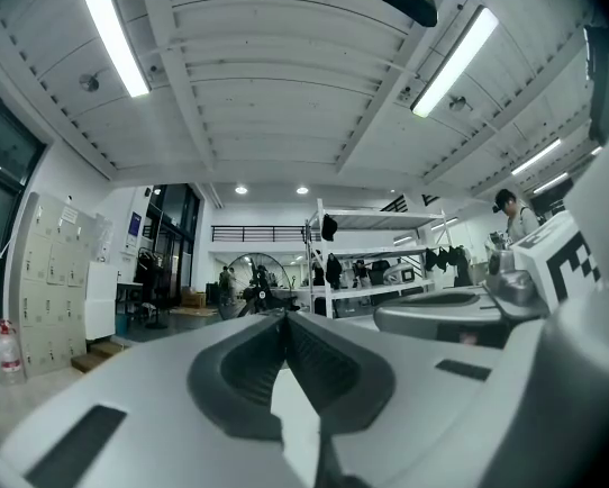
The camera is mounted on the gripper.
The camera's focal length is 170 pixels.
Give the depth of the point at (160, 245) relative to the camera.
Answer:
12.0ft
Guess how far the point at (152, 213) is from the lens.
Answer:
10.5ft
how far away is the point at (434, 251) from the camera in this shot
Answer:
6.4ft
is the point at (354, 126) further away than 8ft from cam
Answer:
No
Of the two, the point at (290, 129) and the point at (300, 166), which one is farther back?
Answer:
The point at (300, 166)
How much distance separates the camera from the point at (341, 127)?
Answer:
6.0ft
